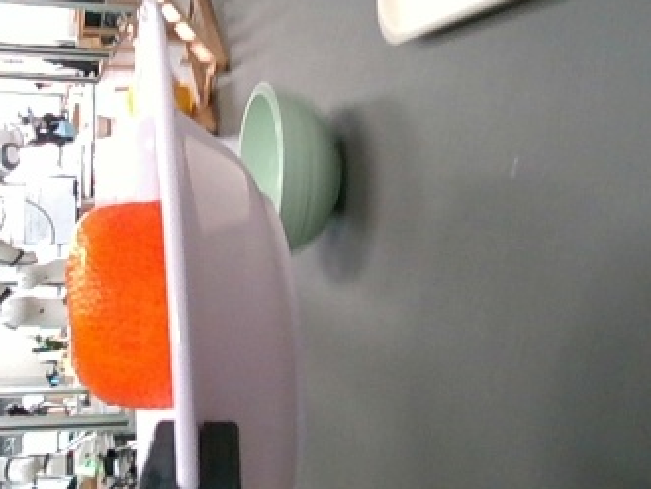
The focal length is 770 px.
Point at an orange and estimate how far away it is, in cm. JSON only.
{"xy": [115, 274], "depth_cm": 20.9}
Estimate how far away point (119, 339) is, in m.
0.207
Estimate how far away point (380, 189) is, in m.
0.496
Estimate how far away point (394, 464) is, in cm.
46.6
